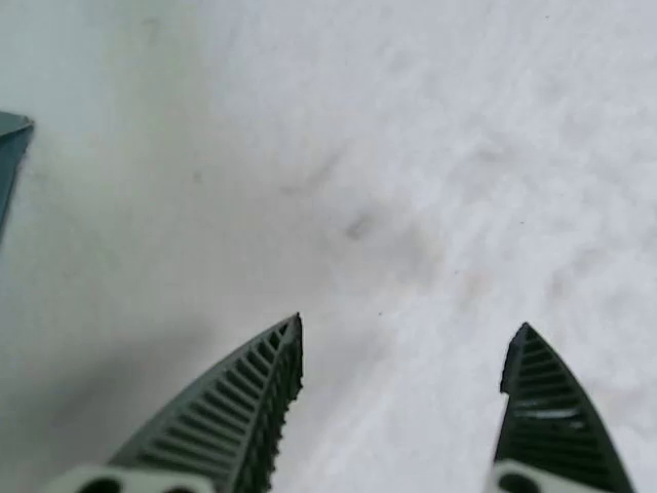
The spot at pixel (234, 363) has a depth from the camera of 0.104 metres.
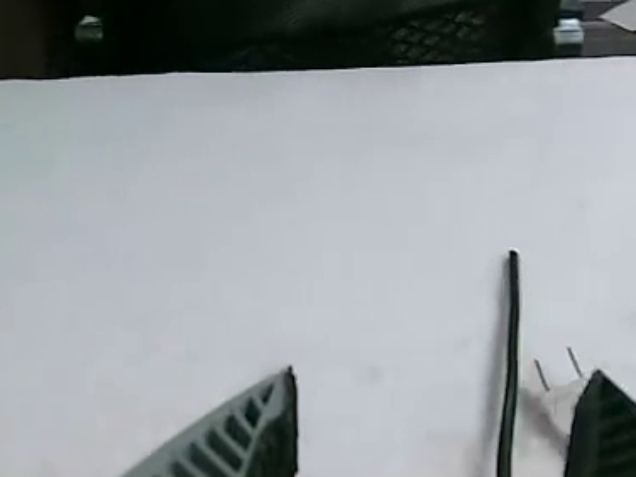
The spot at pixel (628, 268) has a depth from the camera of 0.294 metres.
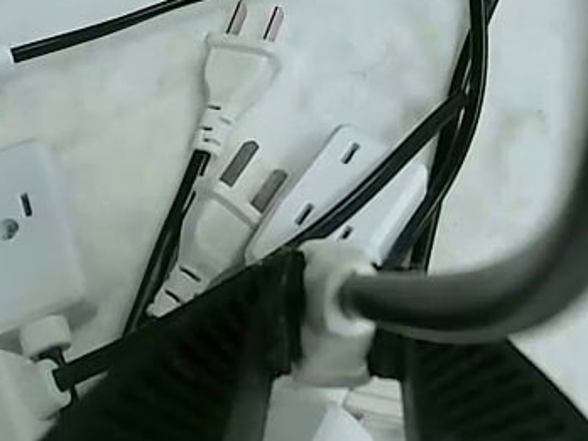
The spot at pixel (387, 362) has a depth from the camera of 0.118 metres.
